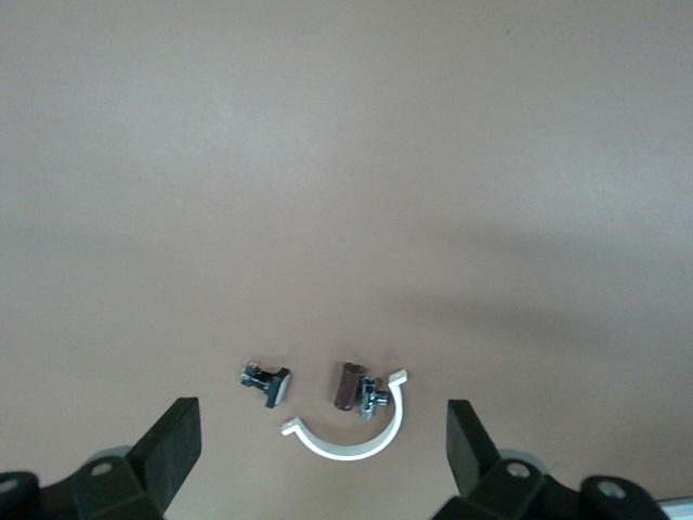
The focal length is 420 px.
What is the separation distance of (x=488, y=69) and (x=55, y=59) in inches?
21.71

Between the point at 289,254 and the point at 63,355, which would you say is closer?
the point at 289,254

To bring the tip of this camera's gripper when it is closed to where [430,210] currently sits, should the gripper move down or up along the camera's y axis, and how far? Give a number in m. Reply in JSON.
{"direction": "up", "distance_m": 0.133}

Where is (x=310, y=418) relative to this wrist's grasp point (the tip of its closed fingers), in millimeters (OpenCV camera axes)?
(-49, 166, 457)

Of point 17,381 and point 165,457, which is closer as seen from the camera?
point 165,457

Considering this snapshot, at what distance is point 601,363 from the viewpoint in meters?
0.58

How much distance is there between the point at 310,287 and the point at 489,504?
1.639 ft

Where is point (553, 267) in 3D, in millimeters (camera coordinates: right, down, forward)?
(274, 3, 561)

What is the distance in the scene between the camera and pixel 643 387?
590mm

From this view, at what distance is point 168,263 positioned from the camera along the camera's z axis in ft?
1.92

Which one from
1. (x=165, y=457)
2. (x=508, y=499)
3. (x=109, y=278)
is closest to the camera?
(x=508, y=499)

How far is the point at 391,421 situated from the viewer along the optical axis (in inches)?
23.85

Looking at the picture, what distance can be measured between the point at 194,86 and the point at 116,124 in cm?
11.8

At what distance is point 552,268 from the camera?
561 millimetres

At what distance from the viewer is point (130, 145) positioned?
55.3 cm

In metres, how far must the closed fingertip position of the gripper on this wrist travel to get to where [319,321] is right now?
0.43

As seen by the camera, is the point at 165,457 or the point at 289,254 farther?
the point at 289,254

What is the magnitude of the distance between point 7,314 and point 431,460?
66.3 centimetres

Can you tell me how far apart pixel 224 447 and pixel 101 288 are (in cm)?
29.8

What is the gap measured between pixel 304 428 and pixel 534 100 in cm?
54.7

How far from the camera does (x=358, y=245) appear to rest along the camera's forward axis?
22.31 inches

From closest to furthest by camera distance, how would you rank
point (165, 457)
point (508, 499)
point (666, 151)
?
1. point (508, 499)
2. point (165, 457)
3. point (666, 151)

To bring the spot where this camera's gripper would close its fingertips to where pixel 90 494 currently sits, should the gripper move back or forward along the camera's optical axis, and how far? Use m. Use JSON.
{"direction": "back", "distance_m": 0.069}

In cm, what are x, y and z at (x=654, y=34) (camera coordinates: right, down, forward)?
(36.5, -27.6, 49.9)

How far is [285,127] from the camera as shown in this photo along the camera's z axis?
1.772 feet

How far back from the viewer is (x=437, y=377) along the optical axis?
0.60 metres

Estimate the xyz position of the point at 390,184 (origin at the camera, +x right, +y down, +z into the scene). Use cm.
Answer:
(5.3, -10.4, 54.9)
